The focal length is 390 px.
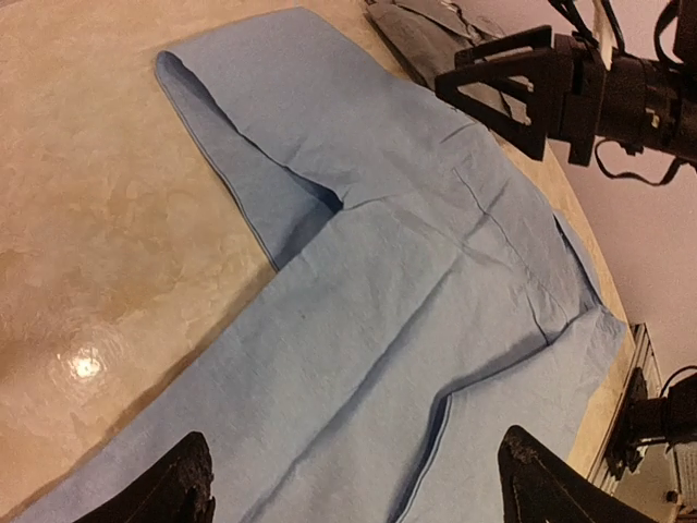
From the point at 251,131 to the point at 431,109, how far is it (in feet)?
0.65

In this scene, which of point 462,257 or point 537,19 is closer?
point 462,257

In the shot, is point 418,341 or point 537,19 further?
point 537,19

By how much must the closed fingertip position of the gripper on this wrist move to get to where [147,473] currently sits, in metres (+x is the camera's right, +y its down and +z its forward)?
(-0.046, -0.004, -0.025)

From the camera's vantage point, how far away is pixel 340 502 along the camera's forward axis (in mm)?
203

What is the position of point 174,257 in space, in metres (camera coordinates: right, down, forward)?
(-0.101, -0.003, 0.207)

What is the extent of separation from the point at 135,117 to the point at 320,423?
0.23m

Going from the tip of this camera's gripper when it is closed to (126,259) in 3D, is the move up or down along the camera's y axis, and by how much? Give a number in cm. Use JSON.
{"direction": "up", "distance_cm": 5.2}

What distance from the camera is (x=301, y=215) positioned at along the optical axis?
26.0cm

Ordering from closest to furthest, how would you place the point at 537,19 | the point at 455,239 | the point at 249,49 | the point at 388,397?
the point at 388,397 < the point at 249,49 < the point at 455,239 < the point at 537,19

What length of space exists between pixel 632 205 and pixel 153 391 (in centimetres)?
68.4

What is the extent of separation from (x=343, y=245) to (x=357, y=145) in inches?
3.80

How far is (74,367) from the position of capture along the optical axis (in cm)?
16.1

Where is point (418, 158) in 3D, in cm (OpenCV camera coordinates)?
(6.3, -9.5, 33.9)

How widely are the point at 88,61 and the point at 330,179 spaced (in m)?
0.20

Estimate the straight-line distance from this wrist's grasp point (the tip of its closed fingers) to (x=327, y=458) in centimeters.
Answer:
13.5

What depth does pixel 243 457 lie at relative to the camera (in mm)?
192

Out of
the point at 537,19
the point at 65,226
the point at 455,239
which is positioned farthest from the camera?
the point at 537,19

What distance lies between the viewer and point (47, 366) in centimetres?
15.2

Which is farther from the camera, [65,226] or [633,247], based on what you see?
[633,247]

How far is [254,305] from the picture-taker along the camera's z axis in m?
0.22

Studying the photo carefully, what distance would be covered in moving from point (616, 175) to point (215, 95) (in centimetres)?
60.0

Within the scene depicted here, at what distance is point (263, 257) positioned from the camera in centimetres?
23.6

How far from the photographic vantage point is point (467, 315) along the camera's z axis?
302 millimetres

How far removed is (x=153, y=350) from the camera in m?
0.19

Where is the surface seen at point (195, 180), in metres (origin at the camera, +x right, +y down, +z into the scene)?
(-0.097, -0.052, 0.226)

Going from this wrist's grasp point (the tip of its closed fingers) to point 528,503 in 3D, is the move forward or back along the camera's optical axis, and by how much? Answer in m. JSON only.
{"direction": "back", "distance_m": 0.018}
